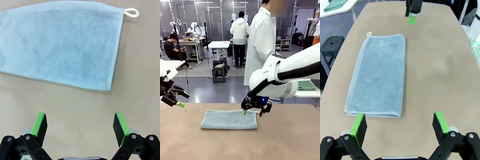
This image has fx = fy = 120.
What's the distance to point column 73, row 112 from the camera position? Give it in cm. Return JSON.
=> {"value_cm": 27.4}
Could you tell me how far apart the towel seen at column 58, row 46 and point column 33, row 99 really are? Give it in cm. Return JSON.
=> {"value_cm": 15.0}
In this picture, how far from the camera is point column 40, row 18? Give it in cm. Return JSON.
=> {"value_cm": 24.7}
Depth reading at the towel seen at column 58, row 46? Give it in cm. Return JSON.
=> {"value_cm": 25.0}
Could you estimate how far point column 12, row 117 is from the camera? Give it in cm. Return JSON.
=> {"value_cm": 33.6}
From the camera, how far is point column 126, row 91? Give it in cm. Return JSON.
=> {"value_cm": 23.4}
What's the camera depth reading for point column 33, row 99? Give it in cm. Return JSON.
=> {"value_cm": 29.6}
